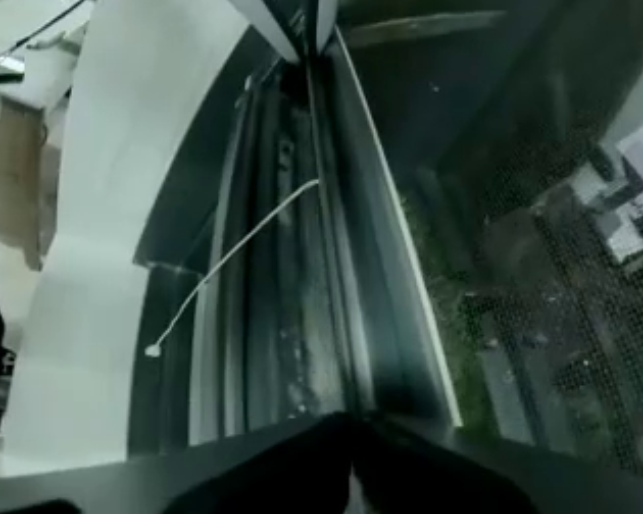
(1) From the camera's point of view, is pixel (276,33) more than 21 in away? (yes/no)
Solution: no
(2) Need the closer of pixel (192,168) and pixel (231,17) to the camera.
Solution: pixel (231,17)
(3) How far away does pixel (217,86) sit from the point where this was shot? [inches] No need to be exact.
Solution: 18 in
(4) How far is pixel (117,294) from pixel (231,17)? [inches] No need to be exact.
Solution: 31 in
